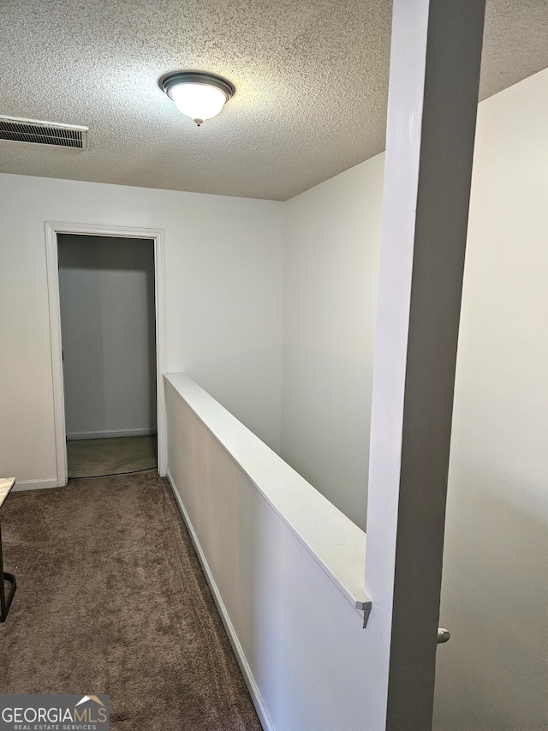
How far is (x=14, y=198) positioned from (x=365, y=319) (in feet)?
9.13

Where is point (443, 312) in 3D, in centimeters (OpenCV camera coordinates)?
(35, -11, 100)

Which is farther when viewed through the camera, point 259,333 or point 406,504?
point 259,333

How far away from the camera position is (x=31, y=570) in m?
2.86

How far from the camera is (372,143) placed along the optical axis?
274 centimetres

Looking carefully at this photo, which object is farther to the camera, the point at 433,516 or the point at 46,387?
the point at 46,387

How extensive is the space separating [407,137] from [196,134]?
2010 millimetres

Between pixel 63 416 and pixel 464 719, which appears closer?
pixel 464 719

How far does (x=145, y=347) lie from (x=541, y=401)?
4523mm

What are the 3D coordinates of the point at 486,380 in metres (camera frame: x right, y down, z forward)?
(0.94, 0.06, 2.12)

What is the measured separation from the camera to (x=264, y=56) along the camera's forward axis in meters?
1.80

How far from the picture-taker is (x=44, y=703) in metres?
1.91

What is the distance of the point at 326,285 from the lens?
3.65m

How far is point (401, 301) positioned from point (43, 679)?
2.19 meters

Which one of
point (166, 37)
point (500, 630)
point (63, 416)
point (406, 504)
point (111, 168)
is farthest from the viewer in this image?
point (63, 416)

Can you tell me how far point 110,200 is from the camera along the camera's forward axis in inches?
153

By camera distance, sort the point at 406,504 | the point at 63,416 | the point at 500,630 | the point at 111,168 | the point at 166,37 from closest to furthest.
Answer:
the point at 406,504 → the point at 166,37 → the point at 500,630 → the point at 111,168 → the point at 63,416

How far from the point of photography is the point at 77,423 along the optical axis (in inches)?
214

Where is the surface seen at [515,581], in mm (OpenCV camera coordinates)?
(977, 871, 1942)

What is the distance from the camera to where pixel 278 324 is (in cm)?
456

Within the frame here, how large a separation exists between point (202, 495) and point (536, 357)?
193 cm

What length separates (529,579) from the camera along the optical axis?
1.89 meters

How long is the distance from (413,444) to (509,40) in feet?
4.93
